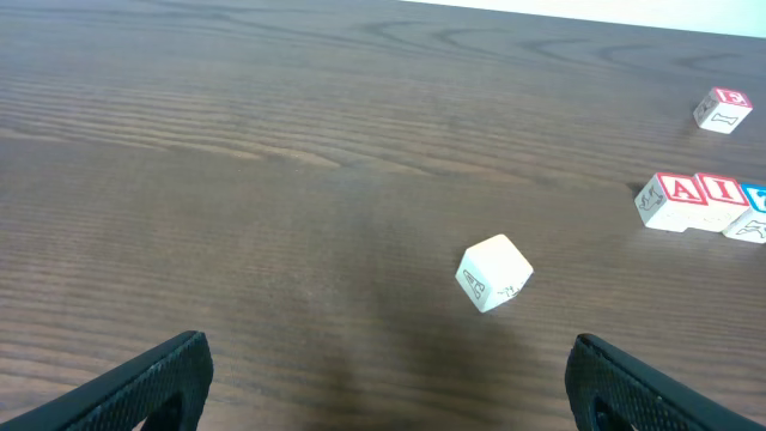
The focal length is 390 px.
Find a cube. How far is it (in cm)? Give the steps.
Location: (672, 199)
Endpoints: (650, 227), (690, 177)
Size in the image = sqrt((690 - 650)^2 + (227 - 177)^2) = 64 px
Real size ≈ 4.7 cm
Depth = focal length * real size / size in the image = 390 * 4.7 / 64 = 28.6 cm
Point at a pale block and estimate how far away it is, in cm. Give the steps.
Location: (727, 207)
Endpoints: (719, 232), (723, 177)
Size in the image = sqrt((723 - 719)^2 + (232 - 177)^2) = 55 px
Real size ≈ 4.2 cm
Depth = focal length * real size / size in the image = 390 * 4.2 / 55 = 29.8 cm
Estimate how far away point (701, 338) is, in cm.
23.8
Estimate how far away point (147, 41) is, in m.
0.411
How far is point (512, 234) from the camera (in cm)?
28.0
